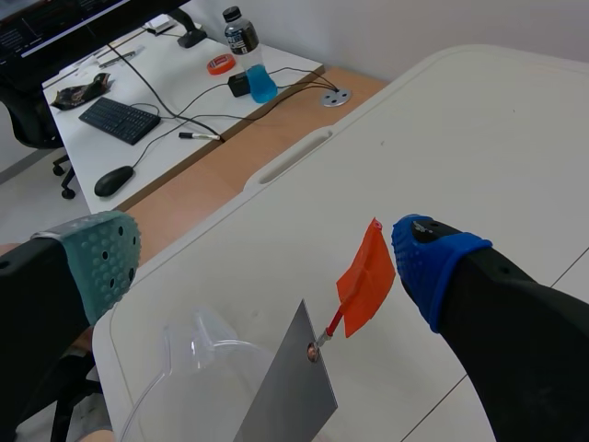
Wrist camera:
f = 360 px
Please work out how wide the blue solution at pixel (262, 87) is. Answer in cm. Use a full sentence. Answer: In reality, the blue solution at pixel (262, 87) is 5.8 cm wide.
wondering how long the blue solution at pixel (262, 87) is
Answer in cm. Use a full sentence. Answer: The estimated length of the blue solution at pixel (262, 87) is 8.9 cm.
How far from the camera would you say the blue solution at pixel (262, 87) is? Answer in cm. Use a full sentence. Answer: The camera is separated from the blue solution at pixel (262, 87) by 90.1 cm.
